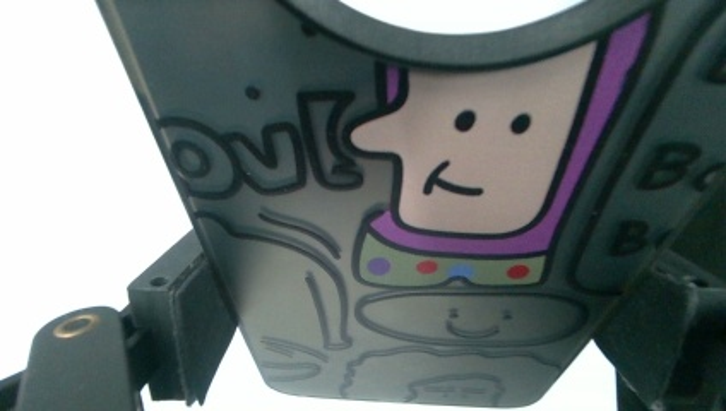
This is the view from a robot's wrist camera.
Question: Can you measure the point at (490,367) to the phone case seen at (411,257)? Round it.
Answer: 5 cm

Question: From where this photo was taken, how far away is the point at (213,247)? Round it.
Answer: 6 cm

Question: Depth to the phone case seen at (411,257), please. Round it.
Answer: 6 cm

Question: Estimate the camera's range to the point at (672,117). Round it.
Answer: 4 cm

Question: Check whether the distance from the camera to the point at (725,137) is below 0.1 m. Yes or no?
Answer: yes

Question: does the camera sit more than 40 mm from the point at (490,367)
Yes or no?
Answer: yes

